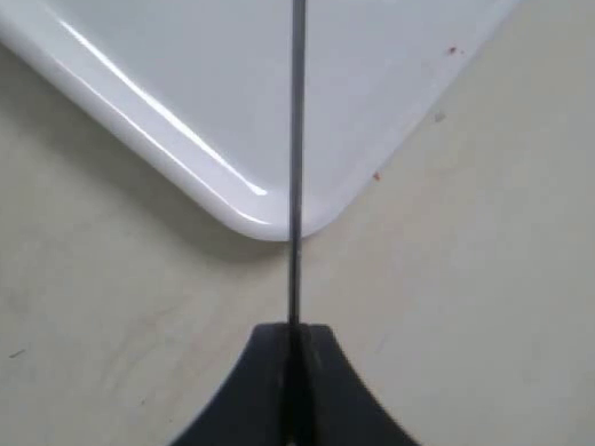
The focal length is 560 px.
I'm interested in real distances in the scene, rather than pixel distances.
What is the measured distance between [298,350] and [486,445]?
17.4 cm

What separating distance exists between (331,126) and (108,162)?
0.250 ft

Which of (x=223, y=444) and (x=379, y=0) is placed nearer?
(x=223, y=444)

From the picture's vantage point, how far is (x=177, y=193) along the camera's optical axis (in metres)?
0.187

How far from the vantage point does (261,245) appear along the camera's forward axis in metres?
0.198

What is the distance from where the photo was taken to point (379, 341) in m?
0.218

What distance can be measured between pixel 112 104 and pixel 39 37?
1.06 inches

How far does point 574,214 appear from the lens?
23.6 centimetres

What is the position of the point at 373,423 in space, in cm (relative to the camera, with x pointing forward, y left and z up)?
(8.0, -1.1, -2.8)

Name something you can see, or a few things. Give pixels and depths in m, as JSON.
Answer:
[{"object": "skewer", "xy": [295, 138], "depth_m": 0.195}]

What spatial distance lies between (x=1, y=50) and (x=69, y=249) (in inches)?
2.47

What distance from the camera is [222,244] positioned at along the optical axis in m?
0.194

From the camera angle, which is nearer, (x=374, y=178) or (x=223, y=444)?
(x=223, y=444)

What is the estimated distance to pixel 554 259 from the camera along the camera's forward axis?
236 mm

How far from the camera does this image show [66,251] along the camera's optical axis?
0.589 ft

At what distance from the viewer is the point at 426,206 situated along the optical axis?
8.48 inches

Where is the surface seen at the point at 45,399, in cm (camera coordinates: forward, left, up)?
(18.4, 8.2, -5.7)
